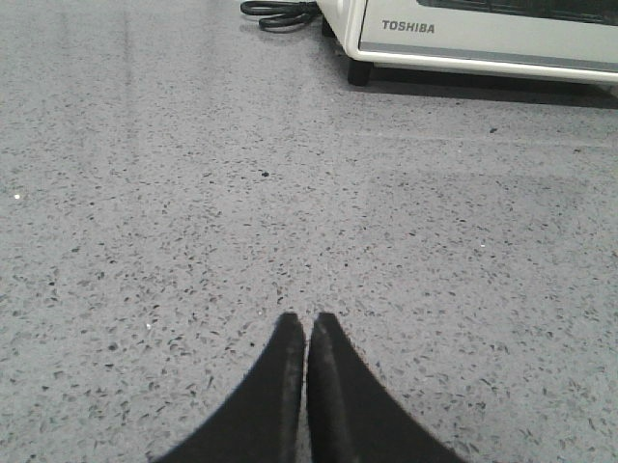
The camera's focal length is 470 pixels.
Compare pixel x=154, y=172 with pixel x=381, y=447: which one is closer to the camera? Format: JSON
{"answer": "pixel x=381, y=447"}
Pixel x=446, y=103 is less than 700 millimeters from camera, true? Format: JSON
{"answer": true}
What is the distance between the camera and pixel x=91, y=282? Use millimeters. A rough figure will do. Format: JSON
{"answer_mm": 186}
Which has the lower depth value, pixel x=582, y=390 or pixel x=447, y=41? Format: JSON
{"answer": "pixel x=582, y=390"}
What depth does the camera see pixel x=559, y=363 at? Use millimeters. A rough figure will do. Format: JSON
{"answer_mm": 179}
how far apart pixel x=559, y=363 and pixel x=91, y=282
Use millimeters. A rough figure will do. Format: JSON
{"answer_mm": 180}
